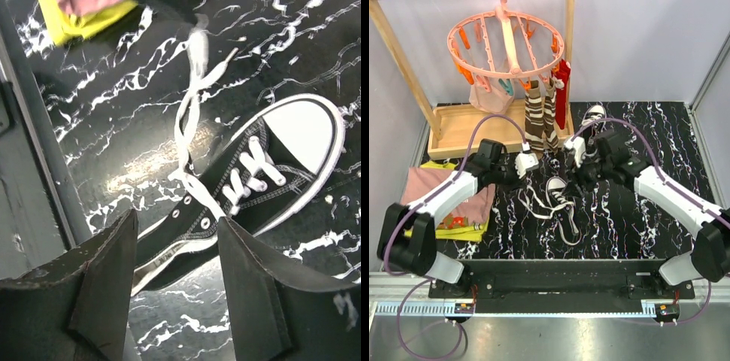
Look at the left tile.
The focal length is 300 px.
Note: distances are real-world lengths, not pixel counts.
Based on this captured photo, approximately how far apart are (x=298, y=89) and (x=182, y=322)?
27.2cm

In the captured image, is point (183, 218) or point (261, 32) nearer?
point (183, 218)

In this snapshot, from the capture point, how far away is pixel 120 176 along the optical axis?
35.1cm

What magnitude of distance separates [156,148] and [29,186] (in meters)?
0.188

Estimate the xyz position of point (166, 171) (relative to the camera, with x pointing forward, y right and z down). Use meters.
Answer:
(0.334, -0.017, -0.011)

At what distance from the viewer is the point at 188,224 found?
10.41 inches

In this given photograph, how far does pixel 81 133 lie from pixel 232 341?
0.297m

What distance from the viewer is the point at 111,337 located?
9.7cm

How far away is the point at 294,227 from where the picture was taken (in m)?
0.288

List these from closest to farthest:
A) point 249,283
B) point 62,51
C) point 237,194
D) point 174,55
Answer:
point 249,283
point 237,194
point 174,55
point 62,51

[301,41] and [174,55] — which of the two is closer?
[301,41]

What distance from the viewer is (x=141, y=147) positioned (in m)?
0.345

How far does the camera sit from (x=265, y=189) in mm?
266

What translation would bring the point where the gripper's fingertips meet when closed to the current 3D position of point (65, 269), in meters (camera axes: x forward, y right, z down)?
(-0.070, -0.028, 0.003)

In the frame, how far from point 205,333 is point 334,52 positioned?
1.025ft

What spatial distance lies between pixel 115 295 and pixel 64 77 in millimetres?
358

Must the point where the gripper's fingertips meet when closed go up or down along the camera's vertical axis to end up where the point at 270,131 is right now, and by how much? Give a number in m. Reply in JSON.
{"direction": "up", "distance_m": 0.063}

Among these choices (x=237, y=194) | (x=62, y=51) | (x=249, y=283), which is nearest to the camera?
(x=249, y=283)

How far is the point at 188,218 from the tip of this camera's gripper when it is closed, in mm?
121

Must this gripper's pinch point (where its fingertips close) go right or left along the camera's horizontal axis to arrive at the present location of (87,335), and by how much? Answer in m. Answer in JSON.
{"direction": "left", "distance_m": 0.020}

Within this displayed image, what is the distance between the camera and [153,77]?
0.346 meters

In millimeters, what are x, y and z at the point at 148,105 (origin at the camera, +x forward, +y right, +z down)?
(345, -37, -87)

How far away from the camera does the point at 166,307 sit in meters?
0.324

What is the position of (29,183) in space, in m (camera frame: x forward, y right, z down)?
(0.391, -0.203, 0.004)

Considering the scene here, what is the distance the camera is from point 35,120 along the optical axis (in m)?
0.399

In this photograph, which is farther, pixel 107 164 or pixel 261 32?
pixel 107 164

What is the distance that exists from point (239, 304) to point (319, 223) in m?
0.218
